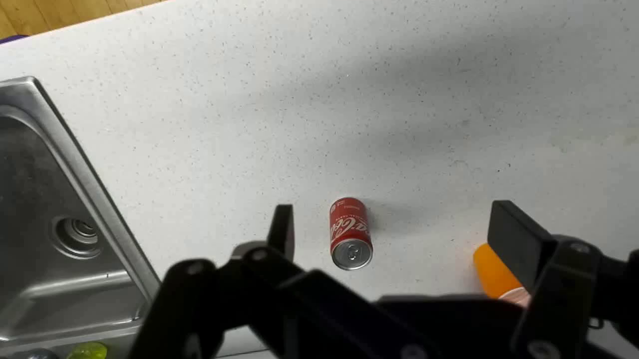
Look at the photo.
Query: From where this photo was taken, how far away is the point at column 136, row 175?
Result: 539mm
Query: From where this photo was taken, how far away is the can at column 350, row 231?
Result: 478mm
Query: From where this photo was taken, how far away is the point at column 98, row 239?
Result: 775mm
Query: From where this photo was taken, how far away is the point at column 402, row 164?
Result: 530mm
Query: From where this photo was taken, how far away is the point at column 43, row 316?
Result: 752mm
